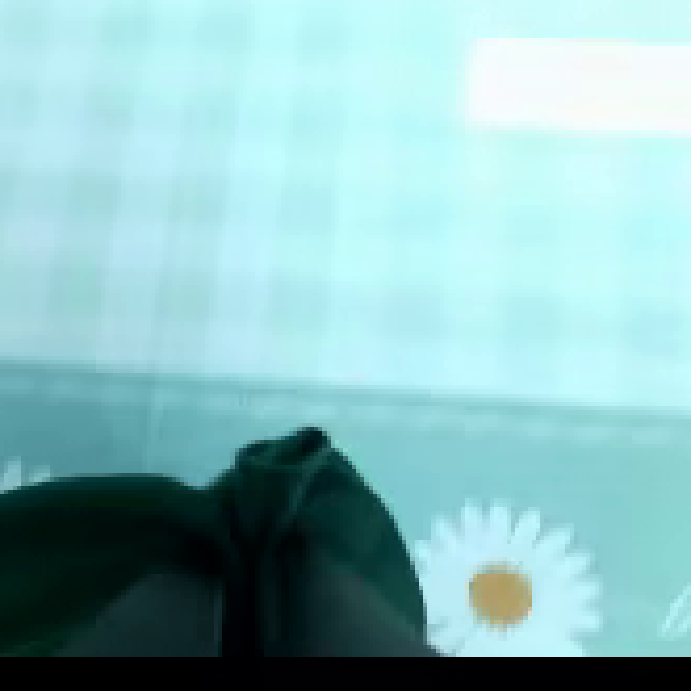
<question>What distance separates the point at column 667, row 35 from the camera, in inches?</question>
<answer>29.5 inches</answer>
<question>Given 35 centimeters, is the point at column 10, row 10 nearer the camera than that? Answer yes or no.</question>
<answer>No</answer>
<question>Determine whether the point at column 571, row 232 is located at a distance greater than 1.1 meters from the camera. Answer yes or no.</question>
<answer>No</answer>
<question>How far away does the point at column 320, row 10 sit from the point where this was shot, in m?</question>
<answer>0.751 meters</answer>
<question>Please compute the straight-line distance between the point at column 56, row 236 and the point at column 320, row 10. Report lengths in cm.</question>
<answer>27.2 centimeters</answer>
